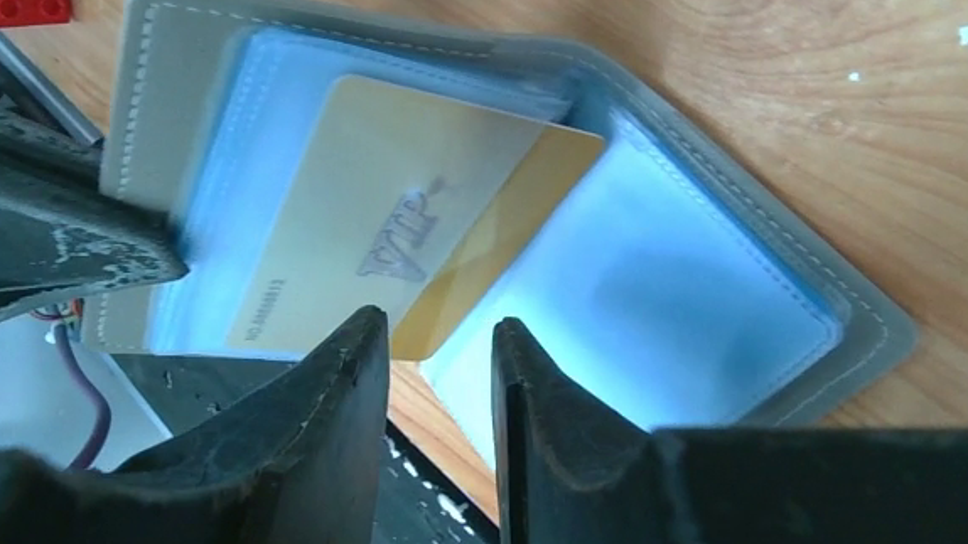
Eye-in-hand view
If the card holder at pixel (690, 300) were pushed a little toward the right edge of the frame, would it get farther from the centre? yes
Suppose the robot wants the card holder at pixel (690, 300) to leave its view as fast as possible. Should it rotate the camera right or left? left
